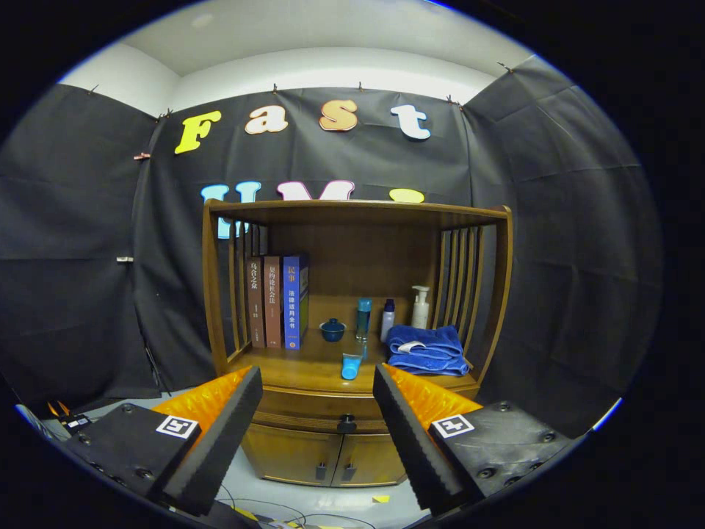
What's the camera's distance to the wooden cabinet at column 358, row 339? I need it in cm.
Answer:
68 centimeters
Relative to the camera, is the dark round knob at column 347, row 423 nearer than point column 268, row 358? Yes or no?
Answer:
yes
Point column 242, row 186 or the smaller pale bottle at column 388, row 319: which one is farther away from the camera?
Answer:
point column 242, row 186
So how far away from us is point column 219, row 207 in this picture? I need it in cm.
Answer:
40 centimeters
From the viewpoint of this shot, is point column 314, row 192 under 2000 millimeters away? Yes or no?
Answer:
yes
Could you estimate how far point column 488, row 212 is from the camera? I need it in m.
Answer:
0.41 meters
